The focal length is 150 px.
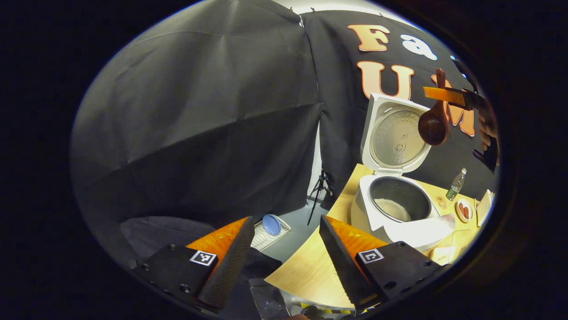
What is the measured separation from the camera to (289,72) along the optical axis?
57.3 cm

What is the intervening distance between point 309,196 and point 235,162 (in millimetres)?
1163

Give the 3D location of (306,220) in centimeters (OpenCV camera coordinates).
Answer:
(22.8, 68.5, 130.7)

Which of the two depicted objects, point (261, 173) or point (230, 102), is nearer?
point (230, 102)

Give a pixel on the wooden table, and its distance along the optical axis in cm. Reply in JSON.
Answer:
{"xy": [310, 267], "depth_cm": 25.7}

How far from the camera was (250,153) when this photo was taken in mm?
552

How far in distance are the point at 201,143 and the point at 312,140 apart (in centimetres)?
82.0

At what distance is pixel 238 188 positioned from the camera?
564mm

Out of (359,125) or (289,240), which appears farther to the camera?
(289,240)

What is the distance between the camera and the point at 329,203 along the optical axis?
1.385 meters

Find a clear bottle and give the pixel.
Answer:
[456, 185]

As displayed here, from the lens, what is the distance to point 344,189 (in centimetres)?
58.9

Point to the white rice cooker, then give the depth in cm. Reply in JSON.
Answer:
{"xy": [390, 199], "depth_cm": 38.0}

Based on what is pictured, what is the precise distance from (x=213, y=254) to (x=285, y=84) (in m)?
0.692

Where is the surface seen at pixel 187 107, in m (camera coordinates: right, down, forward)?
(-0.244, -0.153, 0.280)

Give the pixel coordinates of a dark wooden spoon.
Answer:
[433, 125]

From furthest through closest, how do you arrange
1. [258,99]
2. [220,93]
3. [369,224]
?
[258,99], [220,93], [369,224]

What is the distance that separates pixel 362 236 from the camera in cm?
8.9

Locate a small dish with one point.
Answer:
[464,211]

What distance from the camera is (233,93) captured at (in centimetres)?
38.4

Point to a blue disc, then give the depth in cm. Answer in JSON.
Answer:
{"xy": [272, 224], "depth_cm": 116.9}

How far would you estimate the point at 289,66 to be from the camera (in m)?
0.559

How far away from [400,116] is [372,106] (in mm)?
88
